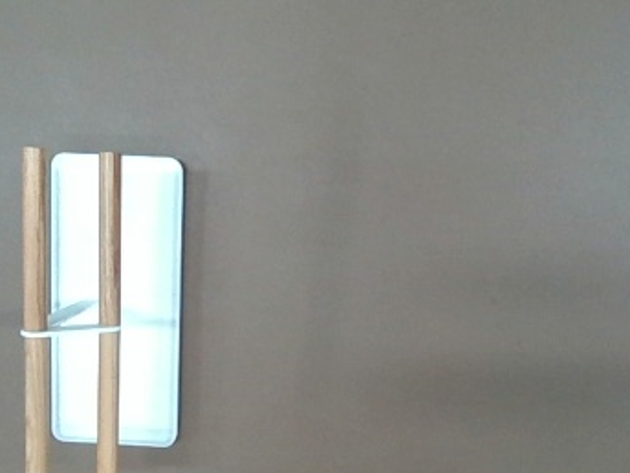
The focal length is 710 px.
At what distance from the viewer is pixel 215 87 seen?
22.77 inches

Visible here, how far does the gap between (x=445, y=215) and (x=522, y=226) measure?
0.063m

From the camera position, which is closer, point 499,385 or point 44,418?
point 44,418

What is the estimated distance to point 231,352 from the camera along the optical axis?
58.8 centimetres

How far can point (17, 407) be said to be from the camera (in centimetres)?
59.3

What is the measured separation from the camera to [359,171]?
0.580 m

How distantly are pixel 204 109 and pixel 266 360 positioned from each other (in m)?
0.210

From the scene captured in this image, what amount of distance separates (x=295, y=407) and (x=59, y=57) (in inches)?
13.50

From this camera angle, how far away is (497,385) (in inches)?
23.06

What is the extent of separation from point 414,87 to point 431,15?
5.6 centimetres

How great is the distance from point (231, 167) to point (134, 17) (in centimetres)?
14.0

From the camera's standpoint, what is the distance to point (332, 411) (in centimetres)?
58.9

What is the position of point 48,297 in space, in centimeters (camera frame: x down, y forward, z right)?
(5.1, 58.1, -22.0)

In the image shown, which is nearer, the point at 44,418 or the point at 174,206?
the point at 44,418

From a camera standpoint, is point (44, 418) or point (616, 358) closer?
point (44, 418)

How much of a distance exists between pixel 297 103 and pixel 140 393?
27.2 centimetres

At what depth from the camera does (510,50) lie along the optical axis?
0.574m

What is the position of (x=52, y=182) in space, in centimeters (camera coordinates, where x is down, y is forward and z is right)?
(-4.3, 58.0, -21.4)

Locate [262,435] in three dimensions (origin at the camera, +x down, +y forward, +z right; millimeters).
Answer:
(169, 591, -44)

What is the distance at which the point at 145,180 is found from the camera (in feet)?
1.896

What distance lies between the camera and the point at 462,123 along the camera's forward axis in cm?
57.7
